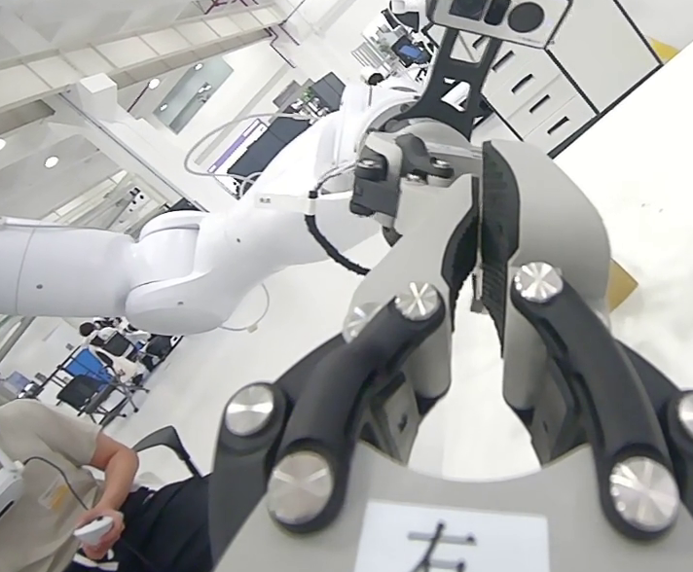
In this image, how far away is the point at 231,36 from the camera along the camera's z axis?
17.735ft

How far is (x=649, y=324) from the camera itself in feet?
0.948

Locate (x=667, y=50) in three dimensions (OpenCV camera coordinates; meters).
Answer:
(1.451, -1.049, 1.722)

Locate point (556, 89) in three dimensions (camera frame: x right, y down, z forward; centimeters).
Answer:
(91.3, -86.3, 182.9)

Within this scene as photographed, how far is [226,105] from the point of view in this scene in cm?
562.1

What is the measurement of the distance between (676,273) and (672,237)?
3.7 cm

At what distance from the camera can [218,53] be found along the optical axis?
5.425m

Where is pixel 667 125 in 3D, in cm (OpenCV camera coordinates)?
(30.8, -14.9, 38.3)

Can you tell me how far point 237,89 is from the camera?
553.5 centimetres

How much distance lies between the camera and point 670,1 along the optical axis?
77.50 inches

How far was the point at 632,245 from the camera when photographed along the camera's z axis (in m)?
0.342

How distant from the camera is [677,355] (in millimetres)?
260

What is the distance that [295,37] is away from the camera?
5.325 metres
